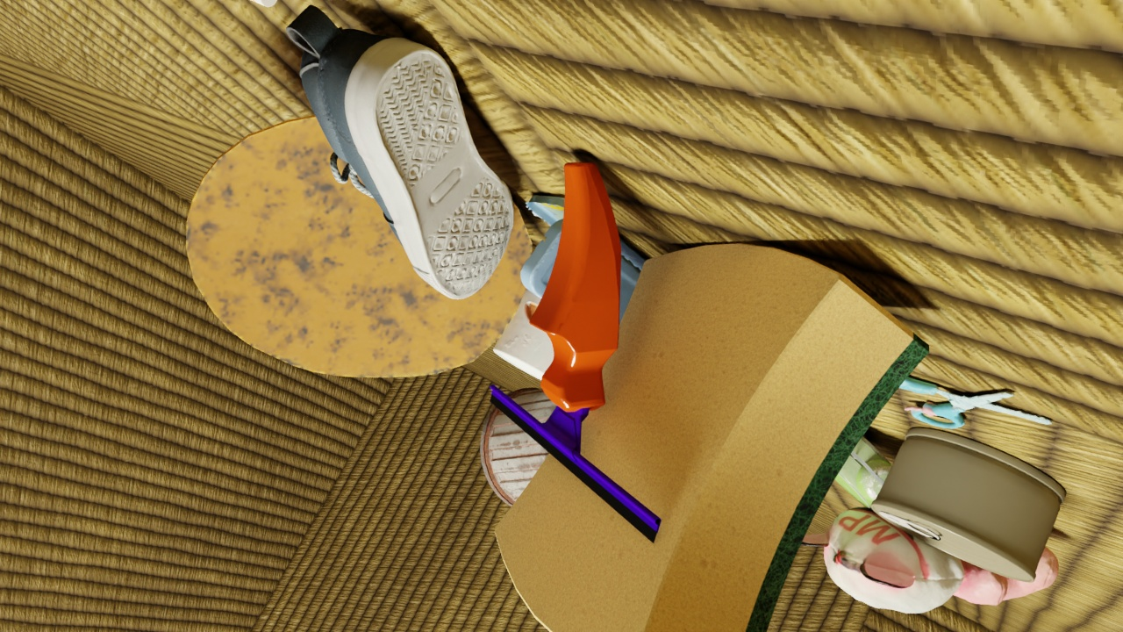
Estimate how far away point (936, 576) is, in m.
0.72
